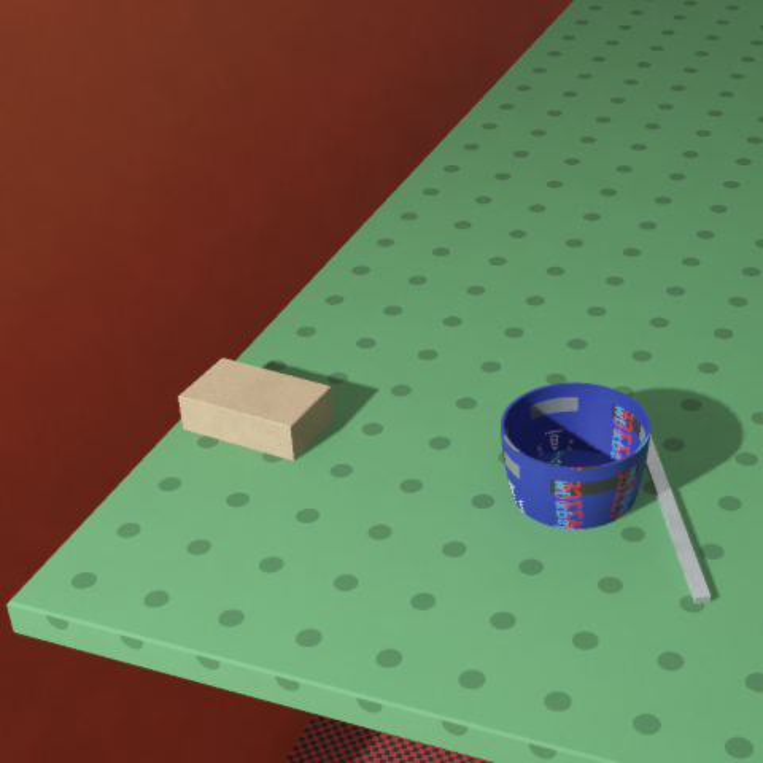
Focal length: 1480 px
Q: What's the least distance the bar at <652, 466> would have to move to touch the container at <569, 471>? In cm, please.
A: 1 cm
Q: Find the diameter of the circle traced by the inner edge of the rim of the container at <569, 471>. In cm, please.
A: 11 cm
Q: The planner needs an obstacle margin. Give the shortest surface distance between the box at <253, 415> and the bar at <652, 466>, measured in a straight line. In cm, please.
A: 25 cm
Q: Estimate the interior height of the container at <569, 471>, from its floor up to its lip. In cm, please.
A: 6 cm
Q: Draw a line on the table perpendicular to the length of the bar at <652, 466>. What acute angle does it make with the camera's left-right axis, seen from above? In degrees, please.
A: 2 degrees
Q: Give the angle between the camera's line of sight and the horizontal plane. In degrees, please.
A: 34 degrees
